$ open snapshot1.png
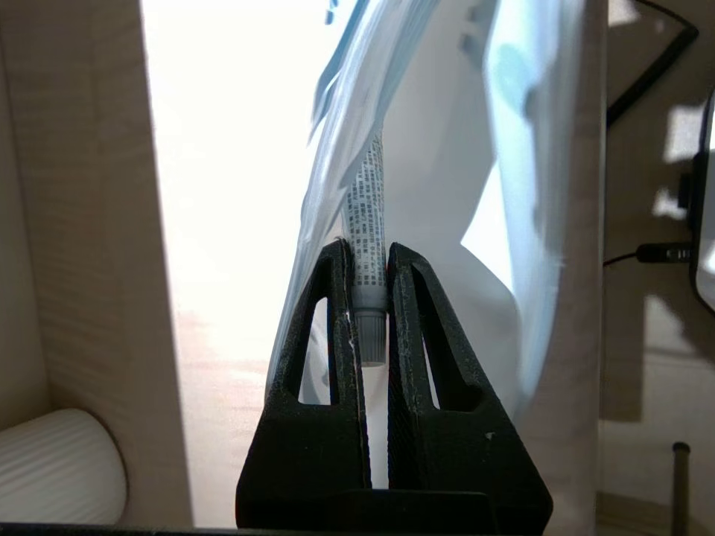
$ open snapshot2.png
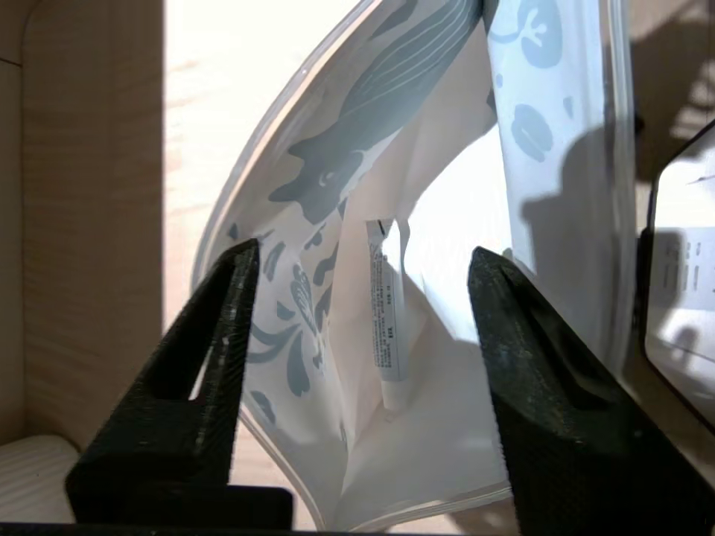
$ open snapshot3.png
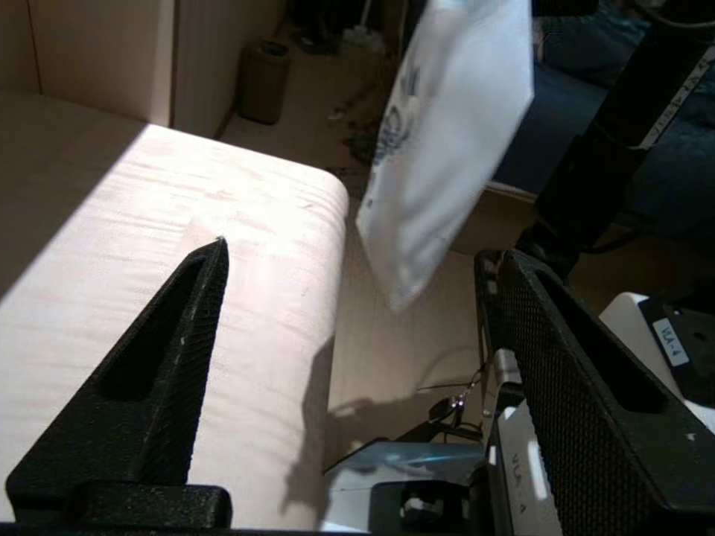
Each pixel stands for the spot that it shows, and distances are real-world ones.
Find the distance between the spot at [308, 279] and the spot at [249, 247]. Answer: approx. 5.3 cm
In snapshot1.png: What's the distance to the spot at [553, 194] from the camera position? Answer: approx. 17.8 cm
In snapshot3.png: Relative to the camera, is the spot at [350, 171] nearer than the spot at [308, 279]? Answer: no
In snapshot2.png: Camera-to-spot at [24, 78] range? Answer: approx. 34.0 cm
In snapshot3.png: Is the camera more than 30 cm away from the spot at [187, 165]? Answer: yes
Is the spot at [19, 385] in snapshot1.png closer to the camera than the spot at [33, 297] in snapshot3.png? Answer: no
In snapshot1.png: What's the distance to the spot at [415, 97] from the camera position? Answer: approx. 17.1 cm
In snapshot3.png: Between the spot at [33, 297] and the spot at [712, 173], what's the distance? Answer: approx. 190.1 cm
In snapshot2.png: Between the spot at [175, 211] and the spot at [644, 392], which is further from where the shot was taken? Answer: the spot at [644, 392]
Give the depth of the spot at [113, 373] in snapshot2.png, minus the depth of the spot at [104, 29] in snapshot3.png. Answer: -10.4 cm
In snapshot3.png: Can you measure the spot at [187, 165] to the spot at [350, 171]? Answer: approx. 163.7 cm
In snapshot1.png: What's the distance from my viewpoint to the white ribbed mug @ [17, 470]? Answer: approx. 26.5 cm
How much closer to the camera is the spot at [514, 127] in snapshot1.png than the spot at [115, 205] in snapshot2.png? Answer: 13.2 cm
